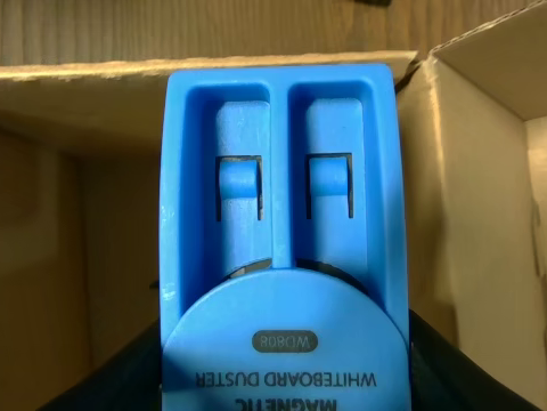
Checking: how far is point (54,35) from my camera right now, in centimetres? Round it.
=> about 19 centimetres
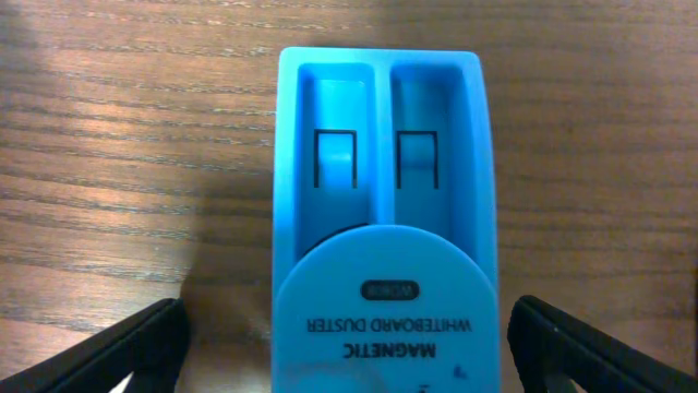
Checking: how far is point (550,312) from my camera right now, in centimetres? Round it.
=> about 8 centimetres
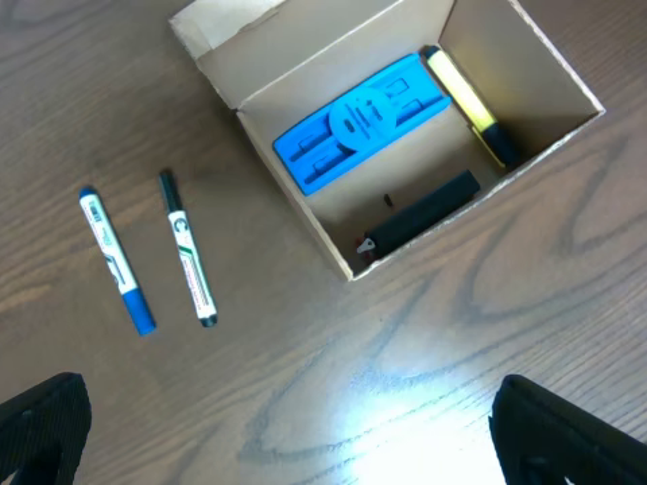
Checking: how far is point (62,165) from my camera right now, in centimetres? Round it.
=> about 38 centimetres
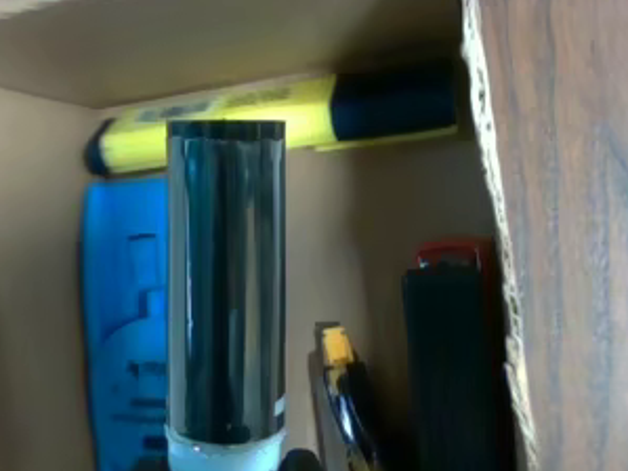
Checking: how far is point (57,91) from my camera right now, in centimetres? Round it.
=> about 21 centimetres
